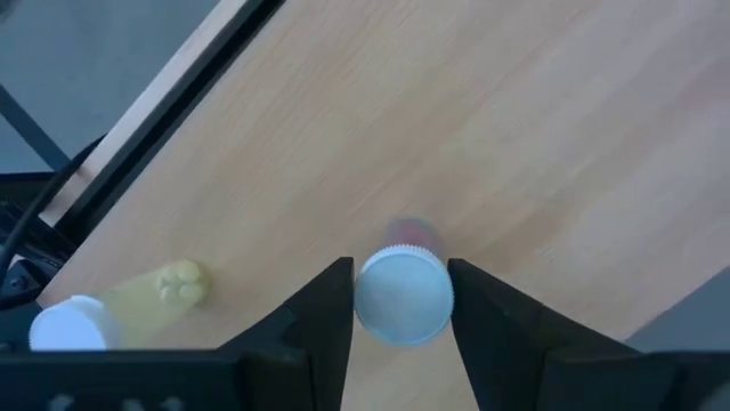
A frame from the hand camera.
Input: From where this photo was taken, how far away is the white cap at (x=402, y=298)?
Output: approx. 3.8 inches
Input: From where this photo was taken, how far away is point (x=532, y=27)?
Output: approx. 5.5 inches
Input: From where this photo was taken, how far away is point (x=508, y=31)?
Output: approx. 5.6 inches
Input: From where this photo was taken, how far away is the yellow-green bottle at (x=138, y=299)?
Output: approx. 5.4 inches
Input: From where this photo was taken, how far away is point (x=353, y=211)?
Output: approx. 6.3 inches
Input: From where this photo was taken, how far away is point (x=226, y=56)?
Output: approx. 7.5 inches
